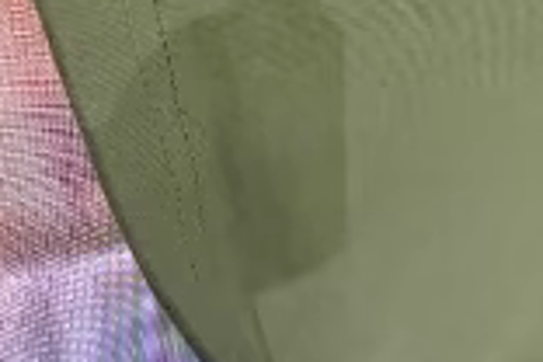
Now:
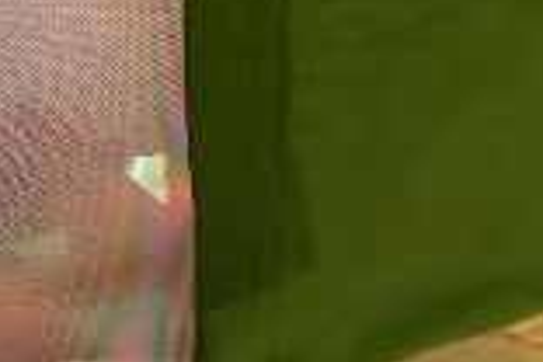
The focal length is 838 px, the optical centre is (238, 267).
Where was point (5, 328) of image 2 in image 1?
out of view
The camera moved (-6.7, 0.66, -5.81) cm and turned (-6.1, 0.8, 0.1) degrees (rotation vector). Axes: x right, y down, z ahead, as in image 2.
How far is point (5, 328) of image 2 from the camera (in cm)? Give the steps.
Same point in image 1: out of view, so can't triangulate
Depth: about 16.1 cm
